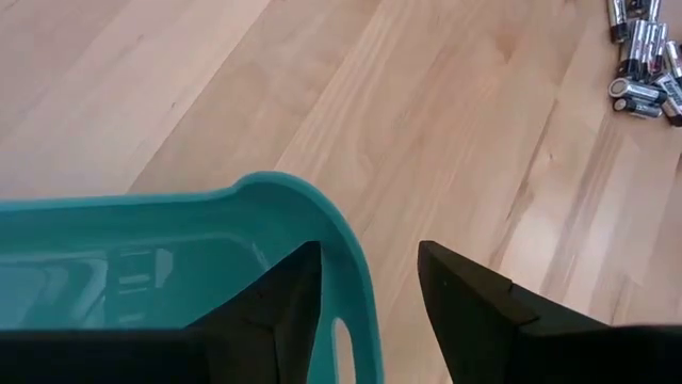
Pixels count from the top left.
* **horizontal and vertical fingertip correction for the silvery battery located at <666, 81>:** 0.246 m to the right and 0.047 m up
